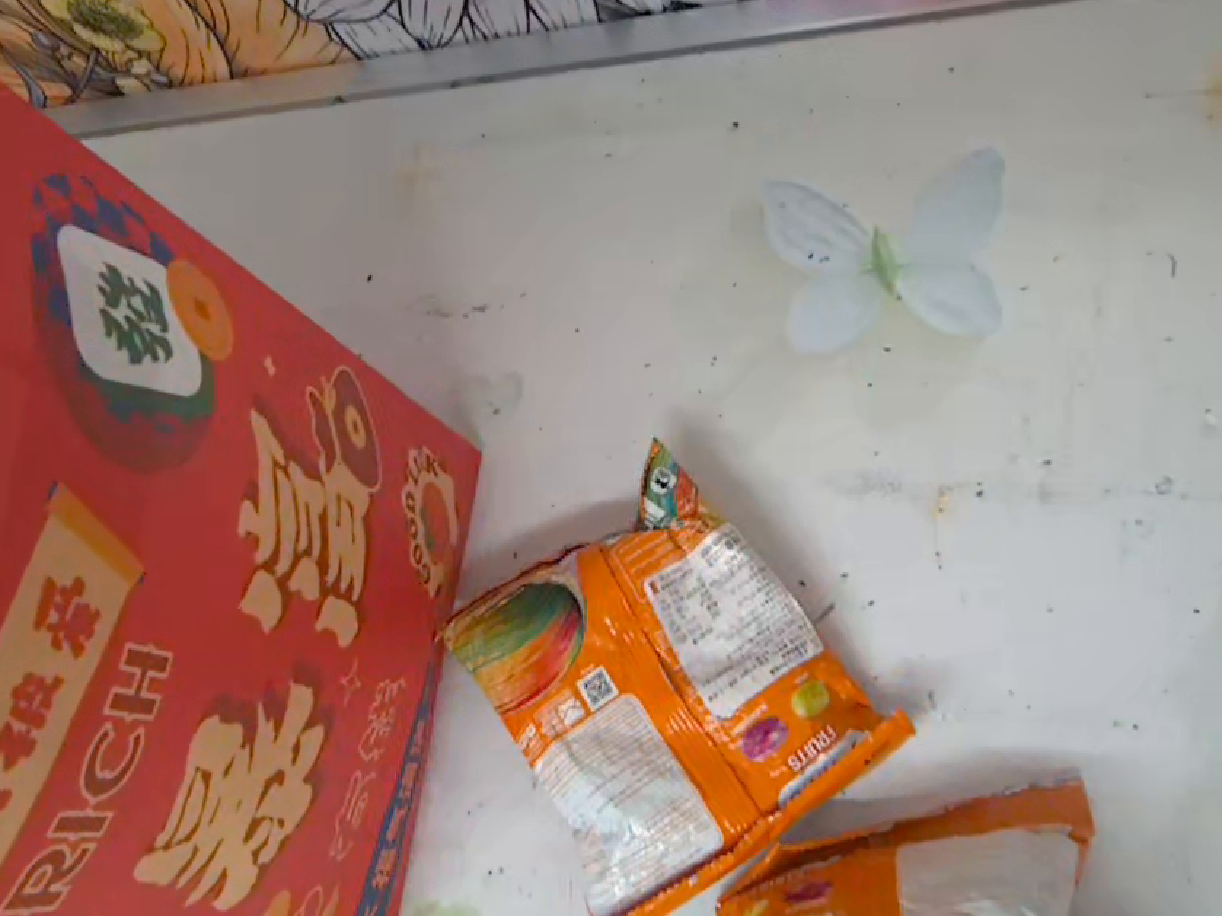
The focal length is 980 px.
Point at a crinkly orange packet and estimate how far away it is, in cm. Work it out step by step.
Pixel: (689, 724)
Opposite edges: (520, 577), (759, 855)
Apparent span = sqrt((759 - 520)^2 + (855 - 577)^2) = 367 px
Actual span: about 13.1 cm
Distance from the camera = focal length * actual span / apparent span = 980 * 13.1 / 367 = 35.0 cm
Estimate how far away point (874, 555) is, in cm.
38.5
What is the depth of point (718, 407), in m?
0.42
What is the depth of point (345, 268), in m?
0.51
